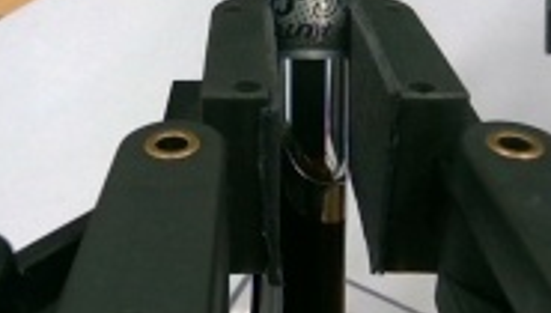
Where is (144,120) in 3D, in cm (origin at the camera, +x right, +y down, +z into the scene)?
(-7.6, -2.1, 37.2)

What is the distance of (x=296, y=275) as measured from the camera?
0.091 m

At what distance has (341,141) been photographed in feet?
0.301

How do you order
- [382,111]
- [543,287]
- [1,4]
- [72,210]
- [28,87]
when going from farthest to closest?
[1,4] → [28,87] → [72,210] → [382,111] → [543,287]

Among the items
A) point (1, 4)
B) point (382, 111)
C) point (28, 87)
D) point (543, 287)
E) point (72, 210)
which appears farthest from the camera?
point (1, 4)

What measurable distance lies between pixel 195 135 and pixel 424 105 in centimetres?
2.6

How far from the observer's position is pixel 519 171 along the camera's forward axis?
0.213ft

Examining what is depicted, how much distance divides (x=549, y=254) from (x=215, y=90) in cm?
3.9

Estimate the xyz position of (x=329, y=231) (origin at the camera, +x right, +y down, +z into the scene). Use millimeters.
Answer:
(7, 10, 91)

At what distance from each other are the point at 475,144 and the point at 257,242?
0.029 m

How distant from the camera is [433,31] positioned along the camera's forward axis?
445 millimetres

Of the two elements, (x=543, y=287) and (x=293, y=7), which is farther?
(x=293, y=7)

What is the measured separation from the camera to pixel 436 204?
0.262 feet

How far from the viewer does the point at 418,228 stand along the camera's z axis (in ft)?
0.269

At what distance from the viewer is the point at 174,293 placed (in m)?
0.054

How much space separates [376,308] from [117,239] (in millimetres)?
245

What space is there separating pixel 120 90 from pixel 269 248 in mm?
327

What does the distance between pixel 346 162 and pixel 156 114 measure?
29.5cm

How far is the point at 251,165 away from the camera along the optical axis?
0.251ft

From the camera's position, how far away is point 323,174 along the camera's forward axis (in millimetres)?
90

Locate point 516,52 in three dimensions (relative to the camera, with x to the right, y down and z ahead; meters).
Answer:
(0.161, -0.070, 0.430)

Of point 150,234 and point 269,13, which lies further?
point 269,13

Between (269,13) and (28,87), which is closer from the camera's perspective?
(269,13)
